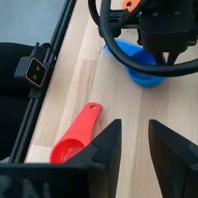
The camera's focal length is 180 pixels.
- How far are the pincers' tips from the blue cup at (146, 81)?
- About 7 inches from the blue cup at (146, 81).
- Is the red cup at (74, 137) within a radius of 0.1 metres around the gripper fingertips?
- no
